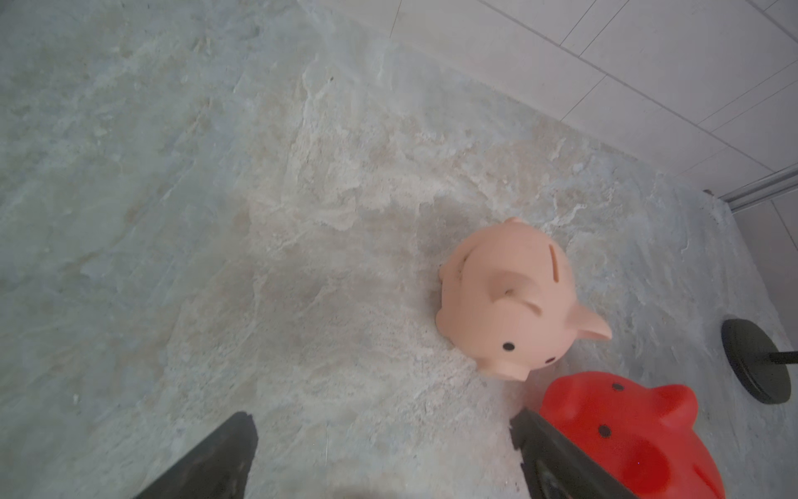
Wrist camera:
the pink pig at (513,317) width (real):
10.0cm
